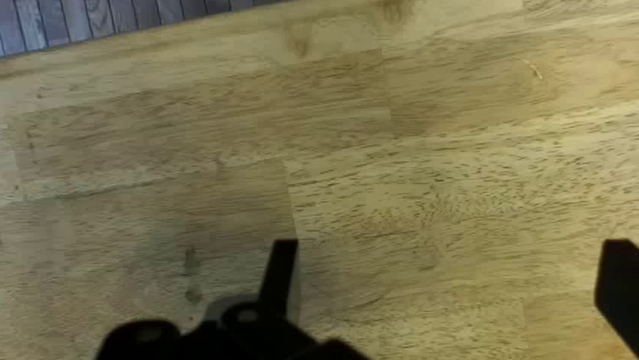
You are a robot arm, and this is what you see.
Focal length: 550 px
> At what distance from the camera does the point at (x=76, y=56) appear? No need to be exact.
16 in
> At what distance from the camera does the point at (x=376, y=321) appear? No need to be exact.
16 in
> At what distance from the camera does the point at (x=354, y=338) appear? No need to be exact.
16 in
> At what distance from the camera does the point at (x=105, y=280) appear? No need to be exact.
17 in
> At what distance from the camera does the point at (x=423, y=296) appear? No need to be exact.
16 in
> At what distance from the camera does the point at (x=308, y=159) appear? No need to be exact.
16 in
